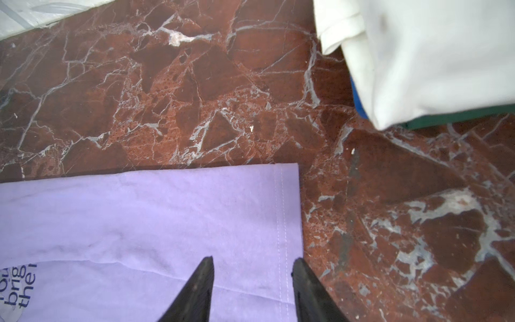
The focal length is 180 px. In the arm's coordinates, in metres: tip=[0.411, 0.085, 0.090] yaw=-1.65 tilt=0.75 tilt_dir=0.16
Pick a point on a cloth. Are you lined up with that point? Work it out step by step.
Cloth: at (110, 239)
Spot straight below the gripper: (267, 242)
Gap right in the image ≈ -0.176 m
Gap up in the image ≈ -0.002 m
Image right, in the arm's axes = (cos(yaw), sin(yaw)) = (cos(-1.65), sin(-1.65)) = (-0.079, -0.997)
Image up, in the arm's axes = (-sin(yaw), cos(yaw)) = (0.997, -0.079)
Move = gap right · image right + gap up · image up = -0.176 · (-0.079, -0.997) + (-0.002) · (0.997, -0.079) = (0.012, 0.176) m
Goal = tip + move = (0.411, 0.085) + (0.012, 0.176) = (0.423, 0.261) m
Distance to move = √(0.012² + 0.176²) = 0.176 m
Lined up (within 0.02 m)? 0.176 ≥ 0.02, so no
